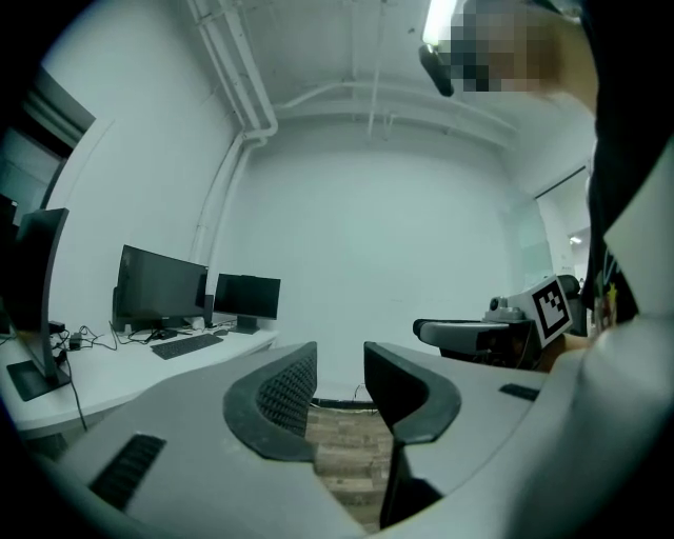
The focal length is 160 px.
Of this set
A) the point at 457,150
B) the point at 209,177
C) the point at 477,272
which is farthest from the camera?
the point at 457,150

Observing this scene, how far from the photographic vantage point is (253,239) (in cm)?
150.9

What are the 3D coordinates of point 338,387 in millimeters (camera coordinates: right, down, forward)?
(-17, 1084, 1227)

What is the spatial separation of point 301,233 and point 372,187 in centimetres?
90.4

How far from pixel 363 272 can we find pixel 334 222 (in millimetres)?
566

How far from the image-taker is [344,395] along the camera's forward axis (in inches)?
47.66

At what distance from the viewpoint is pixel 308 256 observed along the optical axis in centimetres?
146.8

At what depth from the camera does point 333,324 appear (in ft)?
4.416

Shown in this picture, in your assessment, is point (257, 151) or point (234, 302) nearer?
point (234, 302)

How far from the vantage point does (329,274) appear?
143.2 centimetres

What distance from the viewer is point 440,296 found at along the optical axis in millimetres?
1366

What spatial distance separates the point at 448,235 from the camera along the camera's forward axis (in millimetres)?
1482

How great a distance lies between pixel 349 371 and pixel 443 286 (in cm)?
118.9

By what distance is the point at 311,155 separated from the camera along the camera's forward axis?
1725 millimetres

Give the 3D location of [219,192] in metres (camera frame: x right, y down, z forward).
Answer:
(-1.187, -0.744, 1.252)

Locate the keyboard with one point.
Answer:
[187, 344]

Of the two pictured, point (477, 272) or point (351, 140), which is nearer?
point (477, 272)

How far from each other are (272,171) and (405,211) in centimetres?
164.4
